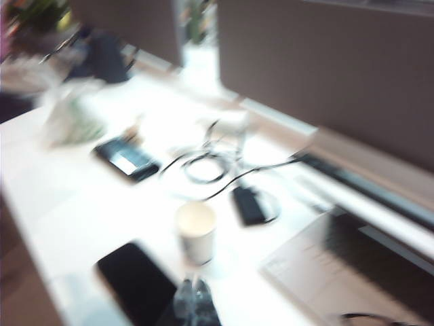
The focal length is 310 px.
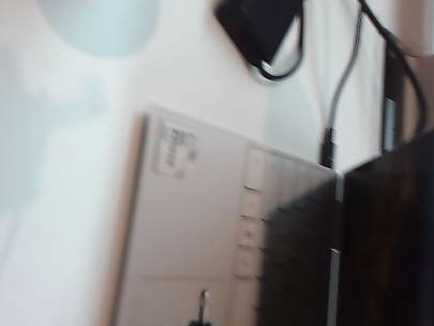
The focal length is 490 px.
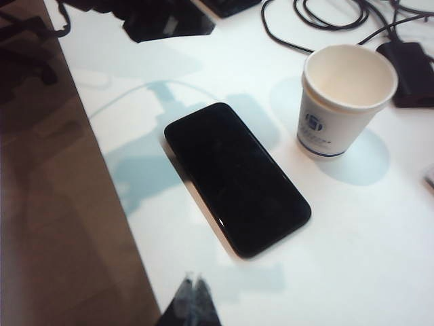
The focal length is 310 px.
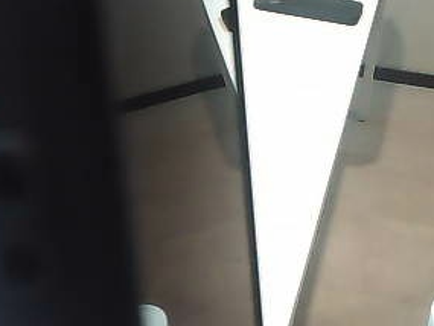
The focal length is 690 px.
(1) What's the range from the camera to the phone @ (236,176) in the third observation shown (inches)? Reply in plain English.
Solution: Close to 11.8 inches.
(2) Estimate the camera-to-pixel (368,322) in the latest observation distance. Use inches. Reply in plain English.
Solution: Pixel (368,322) in the latest observation sits about 58.6 inches away.
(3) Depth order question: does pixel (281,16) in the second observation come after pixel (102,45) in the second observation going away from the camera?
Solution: Yep.
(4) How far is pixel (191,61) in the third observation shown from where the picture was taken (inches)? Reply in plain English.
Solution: 16.0 inches or so.
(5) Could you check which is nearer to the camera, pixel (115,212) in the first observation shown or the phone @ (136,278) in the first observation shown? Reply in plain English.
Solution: The phone @ (136,278) in the first observation shown is closer to the camera.
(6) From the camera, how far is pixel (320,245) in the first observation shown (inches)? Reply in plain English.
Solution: That's 21.1 inches.
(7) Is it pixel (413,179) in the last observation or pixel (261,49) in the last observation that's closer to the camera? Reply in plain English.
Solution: Pixel (261,49) in the last observation, I think.
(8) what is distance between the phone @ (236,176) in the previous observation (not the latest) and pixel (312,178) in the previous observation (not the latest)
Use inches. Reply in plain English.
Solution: Approximately 3.0 inches.
